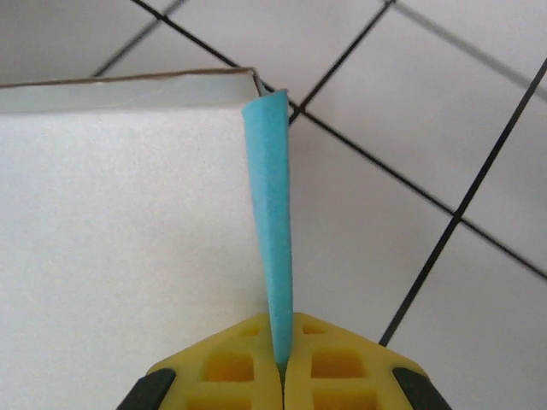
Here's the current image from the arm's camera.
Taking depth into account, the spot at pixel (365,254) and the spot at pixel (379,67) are 0.111 m apart.
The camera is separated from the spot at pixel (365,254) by 0.163 m.
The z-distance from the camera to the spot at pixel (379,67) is 0.196 m.
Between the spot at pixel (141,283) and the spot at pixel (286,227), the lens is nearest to the spot at pixel (286,227).
